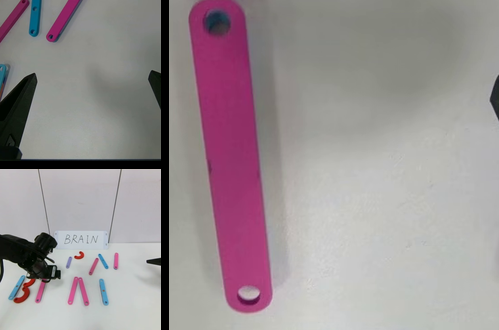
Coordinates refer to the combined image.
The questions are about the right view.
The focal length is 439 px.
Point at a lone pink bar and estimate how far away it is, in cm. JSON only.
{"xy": [231, 150], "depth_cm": 16.3}
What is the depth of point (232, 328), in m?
0.198
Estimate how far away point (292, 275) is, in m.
0.191
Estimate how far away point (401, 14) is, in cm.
16.2
